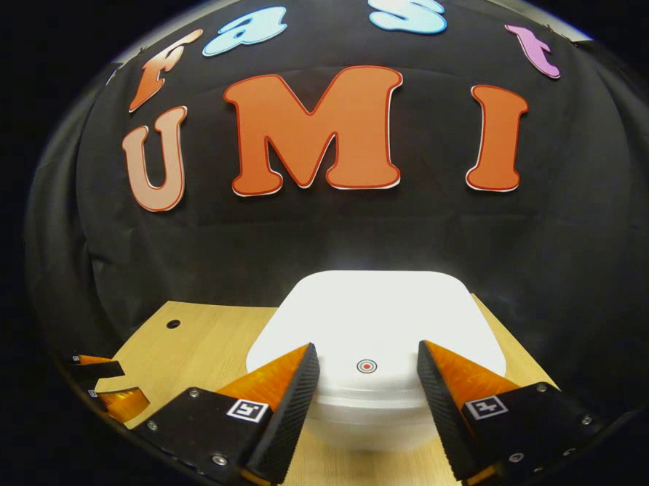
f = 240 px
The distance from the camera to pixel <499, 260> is 0.502 meters.
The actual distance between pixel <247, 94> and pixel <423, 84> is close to 0.345 meters.
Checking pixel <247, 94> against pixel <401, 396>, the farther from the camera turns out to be pixel <247, 94>.
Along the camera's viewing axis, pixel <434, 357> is 0.109 meters out.
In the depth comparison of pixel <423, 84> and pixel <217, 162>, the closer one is pixel <423, 84>.
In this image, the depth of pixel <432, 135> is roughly 0.375 meters.
